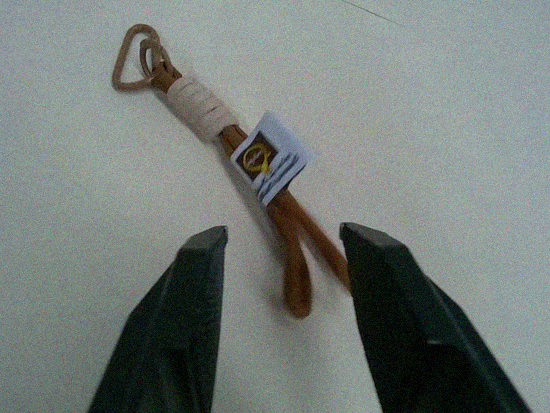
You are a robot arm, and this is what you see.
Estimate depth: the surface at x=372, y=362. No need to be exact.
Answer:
Roughly 8 centimeters.
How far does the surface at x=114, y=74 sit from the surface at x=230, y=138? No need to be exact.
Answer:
Straight line: 7 centimeters.
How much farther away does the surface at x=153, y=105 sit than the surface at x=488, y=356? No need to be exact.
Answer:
The surface at x=153, y=105 is farther by 10 centimeters.
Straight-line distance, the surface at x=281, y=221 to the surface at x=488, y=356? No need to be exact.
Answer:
Approximately 9 centimeters.
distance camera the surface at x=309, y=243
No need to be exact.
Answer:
The surface at x=309, y=243 sits about 14 centimeters away.
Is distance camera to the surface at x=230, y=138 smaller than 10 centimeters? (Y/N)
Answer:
N
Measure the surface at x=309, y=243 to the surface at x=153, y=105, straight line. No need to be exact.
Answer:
I'd say 10 centimeters.
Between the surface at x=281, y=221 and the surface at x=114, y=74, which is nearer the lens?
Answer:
The closer one is the surface at x=281, y=221.
